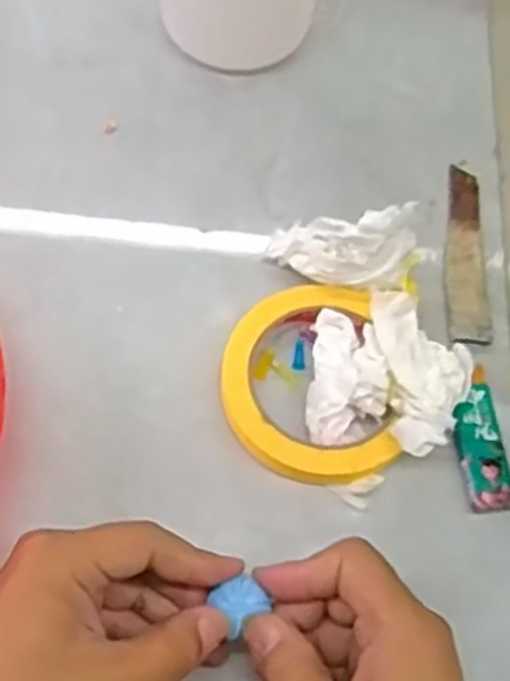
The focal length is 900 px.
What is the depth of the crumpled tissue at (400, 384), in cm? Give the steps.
Edges: (312, 370), (474, 370)
Actual span: about 8.3 cm
Span in the image = 474 - 312 = 162 px
Depth = focal length * actual span / span in the image = 900 * 8.3 / 162 = 46.1 cm
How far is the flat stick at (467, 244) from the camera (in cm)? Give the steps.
Edges: (454, 165), (471, 344)
Actual span: about 10.3 cm
Span in the image = sqrt((471 - 454)^2 + (344 - 165)^2) = 180 px
Depth = focal length * actual span / span in the image = 900 * 10.3 / 180 = 51.5 cm
